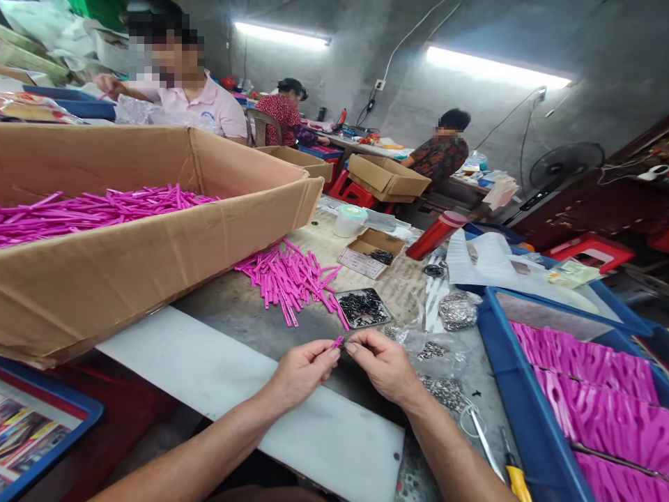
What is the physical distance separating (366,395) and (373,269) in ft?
0.98

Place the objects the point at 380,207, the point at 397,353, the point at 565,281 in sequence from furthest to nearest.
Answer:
1. the point at 380,207
2. the point at 565,281
3. the point at 397,353

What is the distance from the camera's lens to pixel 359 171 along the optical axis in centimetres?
149.0

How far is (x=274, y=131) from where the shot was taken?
6.314 feet

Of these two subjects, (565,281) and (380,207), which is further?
(380,207)

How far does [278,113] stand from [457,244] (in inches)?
78.81

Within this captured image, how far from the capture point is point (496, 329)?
423mm

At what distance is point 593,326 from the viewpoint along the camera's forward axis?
502mm

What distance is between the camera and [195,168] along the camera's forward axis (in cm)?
51.5

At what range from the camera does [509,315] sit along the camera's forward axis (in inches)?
20.28

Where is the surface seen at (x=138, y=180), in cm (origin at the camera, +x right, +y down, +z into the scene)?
(-41.3, -19.6, 44.1)

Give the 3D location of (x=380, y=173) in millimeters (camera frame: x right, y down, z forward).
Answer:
(279, -627, 1347)

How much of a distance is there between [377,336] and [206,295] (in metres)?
0.30

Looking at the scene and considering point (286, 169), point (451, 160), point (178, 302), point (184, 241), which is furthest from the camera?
point (451, 160)

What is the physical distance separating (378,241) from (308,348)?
440mm

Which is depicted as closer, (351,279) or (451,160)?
(351,279)

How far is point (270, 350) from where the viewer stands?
323 mm

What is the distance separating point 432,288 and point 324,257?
11.60 inches

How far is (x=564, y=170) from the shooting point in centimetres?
172.1

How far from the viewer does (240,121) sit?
1.06 metres

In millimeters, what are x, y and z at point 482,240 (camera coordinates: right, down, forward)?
(459, -42, 696)

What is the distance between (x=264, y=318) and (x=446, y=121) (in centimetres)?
208.4
